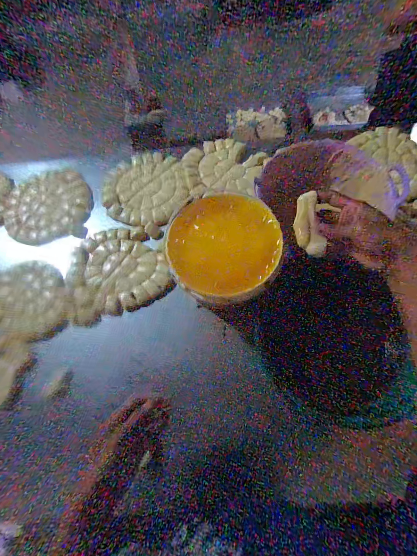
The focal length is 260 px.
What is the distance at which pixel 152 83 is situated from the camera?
26.86 inches

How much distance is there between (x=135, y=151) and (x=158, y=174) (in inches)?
3.99

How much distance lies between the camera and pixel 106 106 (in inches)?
27.71

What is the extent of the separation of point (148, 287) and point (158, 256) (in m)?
0.08

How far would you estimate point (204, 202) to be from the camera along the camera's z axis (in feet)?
2.24

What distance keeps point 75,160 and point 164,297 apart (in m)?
0.49

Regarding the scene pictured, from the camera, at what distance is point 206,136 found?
74.8 centimetres

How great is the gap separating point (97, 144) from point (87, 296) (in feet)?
1.44

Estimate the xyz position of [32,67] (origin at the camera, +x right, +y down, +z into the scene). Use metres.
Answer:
(-0.462, -0.551, 0.678)

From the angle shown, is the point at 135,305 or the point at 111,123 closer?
the point at 135,305

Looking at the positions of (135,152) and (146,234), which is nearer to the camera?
(146,234)

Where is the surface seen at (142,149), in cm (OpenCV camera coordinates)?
(-18.7, -36.6, 73.6)

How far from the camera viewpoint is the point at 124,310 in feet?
2.00

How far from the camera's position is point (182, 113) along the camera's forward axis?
722 mm

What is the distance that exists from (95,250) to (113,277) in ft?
0.30

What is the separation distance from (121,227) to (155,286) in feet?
0.62

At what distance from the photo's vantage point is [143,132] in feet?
2.41

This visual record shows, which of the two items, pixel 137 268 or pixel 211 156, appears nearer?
pixel 137 268

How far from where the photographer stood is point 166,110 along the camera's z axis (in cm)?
71.7

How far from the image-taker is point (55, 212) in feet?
2.30

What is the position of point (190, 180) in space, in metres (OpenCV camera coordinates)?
(-0.048, -0.266, 0.707)
